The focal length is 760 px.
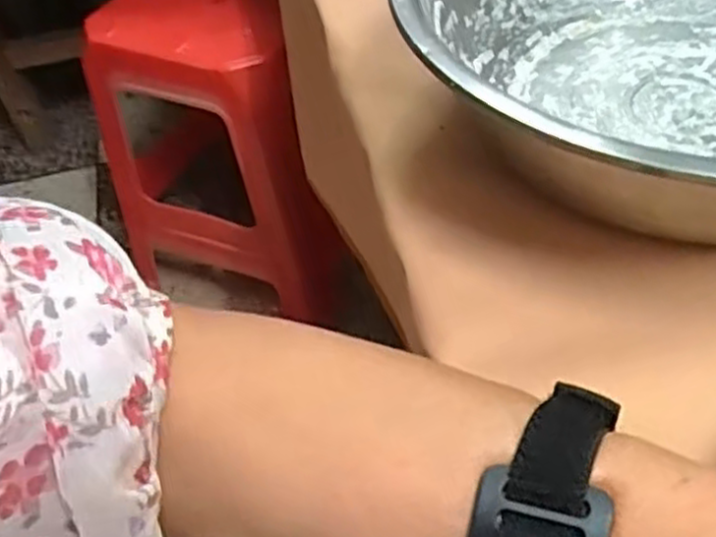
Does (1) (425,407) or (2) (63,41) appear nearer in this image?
(1) (425,407)

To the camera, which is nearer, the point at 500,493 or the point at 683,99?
the point at 500,493

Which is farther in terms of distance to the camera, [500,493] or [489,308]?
[489,308]

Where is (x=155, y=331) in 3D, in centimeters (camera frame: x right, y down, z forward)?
(-5.4, 1.7, 22.3)

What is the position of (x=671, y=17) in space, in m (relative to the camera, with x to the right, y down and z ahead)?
(0.227, -0.182, 0.514)

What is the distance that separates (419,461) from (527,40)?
0.379m

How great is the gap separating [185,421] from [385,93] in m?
0.322

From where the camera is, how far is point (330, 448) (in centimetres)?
21.3

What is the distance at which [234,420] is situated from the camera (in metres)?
0.218

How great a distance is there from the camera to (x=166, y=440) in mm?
225

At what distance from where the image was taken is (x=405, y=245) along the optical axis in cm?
41.0

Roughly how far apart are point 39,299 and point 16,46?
4.619ft

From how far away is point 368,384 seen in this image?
0.224 m

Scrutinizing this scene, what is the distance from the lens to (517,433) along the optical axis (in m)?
0.214

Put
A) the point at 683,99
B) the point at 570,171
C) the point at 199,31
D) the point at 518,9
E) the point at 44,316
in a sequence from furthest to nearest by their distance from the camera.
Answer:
the point at 199,31 > the point at 518,9 > the point at 683,99 > the point at 570,171 > the point at 44,316

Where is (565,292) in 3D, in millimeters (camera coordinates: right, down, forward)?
(103, 12, 367)

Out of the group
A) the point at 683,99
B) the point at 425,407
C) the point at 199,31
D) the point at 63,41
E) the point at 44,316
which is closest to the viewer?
the point at 44,316

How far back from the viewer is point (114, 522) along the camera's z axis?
196 mm

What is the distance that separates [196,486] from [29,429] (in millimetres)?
49

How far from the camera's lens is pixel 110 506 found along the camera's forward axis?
194 millimetres

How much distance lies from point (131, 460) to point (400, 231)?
0.239m

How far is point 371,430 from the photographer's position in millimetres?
215
